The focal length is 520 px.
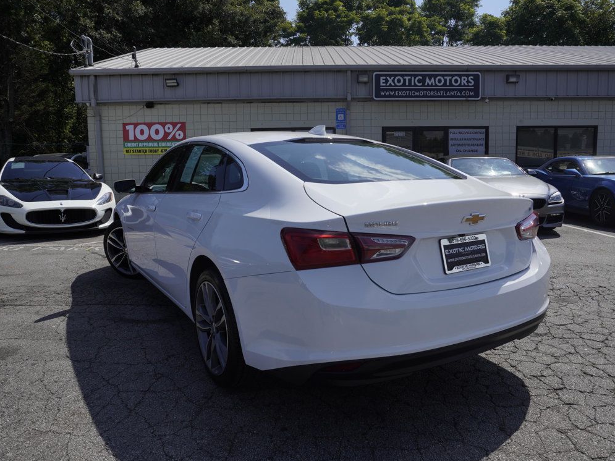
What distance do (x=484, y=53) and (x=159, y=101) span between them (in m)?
10.7

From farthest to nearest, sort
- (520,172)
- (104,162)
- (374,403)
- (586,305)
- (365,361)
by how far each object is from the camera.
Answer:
(104,162), (520,172), (586,305), (374,403), (365,361)

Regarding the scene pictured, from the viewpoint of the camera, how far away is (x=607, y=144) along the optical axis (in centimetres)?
1550

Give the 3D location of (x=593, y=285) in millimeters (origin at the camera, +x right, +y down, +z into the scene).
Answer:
(2777, 532, 5086)

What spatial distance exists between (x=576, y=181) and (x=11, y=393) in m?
9.92

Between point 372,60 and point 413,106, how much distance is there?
1.96 meters

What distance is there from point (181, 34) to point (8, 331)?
2761 cm

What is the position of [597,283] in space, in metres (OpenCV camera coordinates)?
(2.84, 0.52, 5.13)

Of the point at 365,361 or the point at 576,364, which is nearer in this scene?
the point at 365,361

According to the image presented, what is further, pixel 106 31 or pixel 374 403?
pixel 106 31

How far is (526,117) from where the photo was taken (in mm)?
15073

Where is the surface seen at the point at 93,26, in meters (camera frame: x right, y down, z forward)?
(-10.66, -10.15, 26.10)

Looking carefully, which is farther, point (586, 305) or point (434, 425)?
point (586, 305)

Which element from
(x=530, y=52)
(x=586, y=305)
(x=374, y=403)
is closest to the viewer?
(x=374, y=403)

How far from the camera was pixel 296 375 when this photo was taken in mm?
2364

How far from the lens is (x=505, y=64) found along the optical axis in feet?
47.4

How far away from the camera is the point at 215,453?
2.37 metres

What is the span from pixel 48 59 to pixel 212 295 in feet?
94.6

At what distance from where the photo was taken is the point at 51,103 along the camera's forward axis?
92.5 ft

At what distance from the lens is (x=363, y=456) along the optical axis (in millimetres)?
2330

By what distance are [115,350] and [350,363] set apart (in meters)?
2.02

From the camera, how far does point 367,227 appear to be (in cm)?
231

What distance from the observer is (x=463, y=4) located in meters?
46.5
